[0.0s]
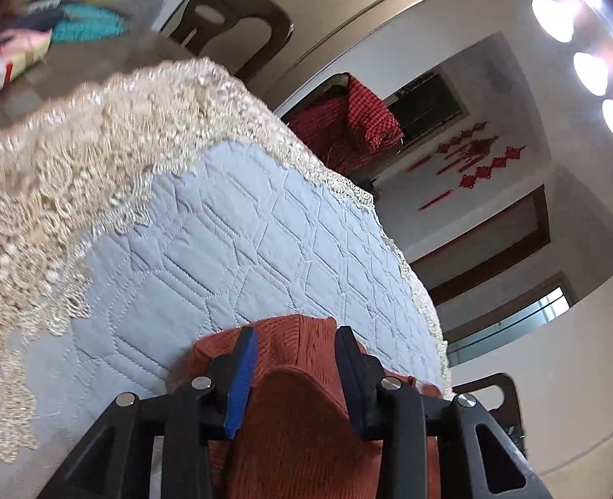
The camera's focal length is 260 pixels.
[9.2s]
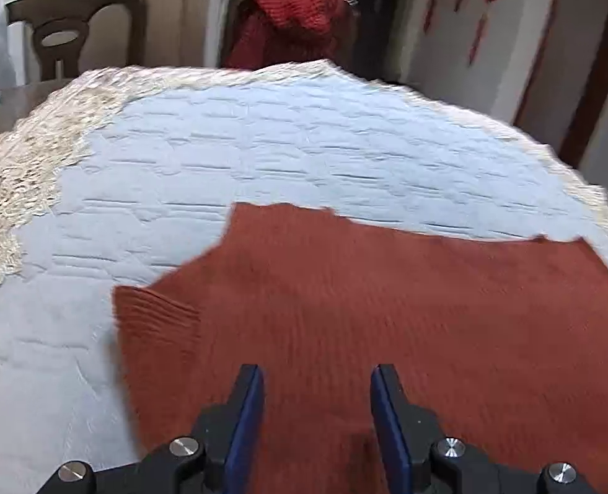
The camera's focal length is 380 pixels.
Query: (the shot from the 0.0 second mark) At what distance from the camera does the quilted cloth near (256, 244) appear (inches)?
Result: 8.7 in
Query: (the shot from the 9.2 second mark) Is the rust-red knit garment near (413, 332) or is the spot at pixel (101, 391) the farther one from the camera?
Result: the rust-red knit garment near (413, 332)
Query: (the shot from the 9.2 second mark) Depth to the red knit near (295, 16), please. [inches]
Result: 35.5 in
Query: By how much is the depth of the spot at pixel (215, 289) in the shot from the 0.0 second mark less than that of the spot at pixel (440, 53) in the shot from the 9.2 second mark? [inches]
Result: 100.4 in
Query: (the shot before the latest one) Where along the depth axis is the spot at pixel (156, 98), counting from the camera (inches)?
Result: 8.3 in
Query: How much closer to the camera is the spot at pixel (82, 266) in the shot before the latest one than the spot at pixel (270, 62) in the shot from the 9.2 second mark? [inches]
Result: 35.7 in
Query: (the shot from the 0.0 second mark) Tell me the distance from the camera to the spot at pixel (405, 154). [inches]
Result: 125.8 in
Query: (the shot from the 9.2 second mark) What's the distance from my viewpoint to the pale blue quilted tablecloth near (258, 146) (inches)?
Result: 13.3 in
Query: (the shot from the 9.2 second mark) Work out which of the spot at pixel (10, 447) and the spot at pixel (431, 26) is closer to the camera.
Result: the spot at pixel (10, 447)
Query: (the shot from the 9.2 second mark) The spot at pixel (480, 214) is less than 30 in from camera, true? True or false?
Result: true
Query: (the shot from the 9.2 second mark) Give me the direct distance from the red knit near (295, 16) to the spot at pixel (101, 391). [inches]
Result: 40.6 in
